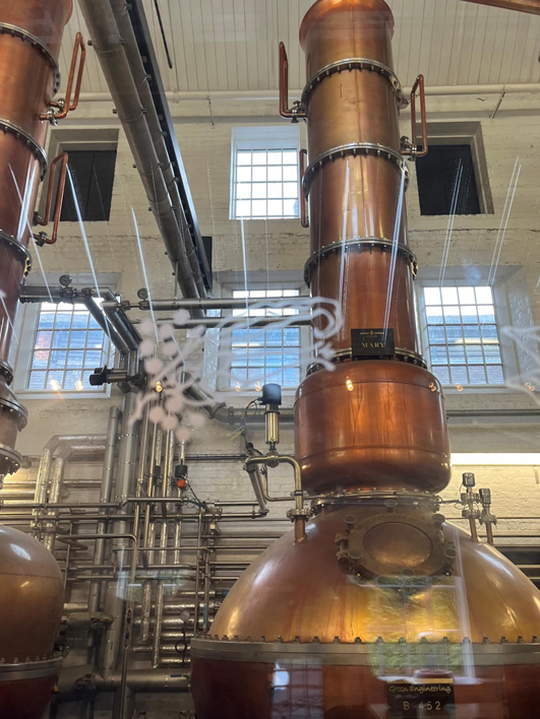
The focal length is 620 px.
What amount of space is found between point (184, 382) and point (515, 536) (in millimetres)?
3668

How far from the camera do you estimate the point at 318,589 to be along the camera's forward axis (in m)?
2.46

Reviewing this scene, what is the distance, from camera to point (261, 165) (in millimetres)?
8373

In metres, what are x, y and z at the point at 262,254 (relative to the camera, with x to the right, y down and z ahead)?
(-0.09, -1.31, 7.70)

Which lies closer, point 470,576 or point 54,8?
point 470,576

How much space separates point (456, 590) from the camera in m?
2.42

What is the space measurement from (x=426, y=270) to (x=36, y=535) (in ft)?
17.2

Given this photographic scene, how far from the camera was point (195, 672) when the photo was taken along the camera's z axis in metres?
2.77

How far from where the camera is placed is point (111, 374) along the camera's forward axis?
19.9ft

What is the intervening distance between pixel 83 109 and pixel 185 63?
1516mm

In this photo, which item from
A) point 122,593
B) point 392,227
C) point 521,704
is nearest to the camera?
point 521,704

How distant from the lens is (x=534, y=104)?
27.5 feet

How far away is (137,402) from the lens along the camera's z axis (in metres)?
6.44

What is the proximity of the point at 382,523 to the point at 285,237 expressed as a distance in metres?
5.64

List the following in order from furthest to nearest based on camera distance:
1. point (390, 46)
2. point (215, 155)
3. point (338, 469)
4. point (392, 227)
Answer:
1. point (215, 155)
2. point (390, 46)
3. point (392, 227)
4. point (338, 469)

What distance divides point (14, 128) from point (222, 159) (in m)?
4.74

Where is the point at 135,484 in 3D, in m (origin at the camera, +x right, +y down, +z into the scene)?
(-1.32, 1.23, 6.13)

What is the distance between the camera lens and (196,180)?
8149 millimetres

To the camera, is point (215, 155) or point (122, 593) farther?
point (215, 155)

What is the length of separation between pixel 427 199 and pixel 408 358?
17.9 feet

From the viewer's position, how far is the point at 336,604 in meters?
2.39

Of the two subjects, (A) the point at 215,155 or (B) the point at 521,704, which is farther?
(A) the point at 215,155

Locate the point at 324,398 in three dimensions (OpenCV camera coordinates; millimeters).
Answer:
(275, 195, 3094)
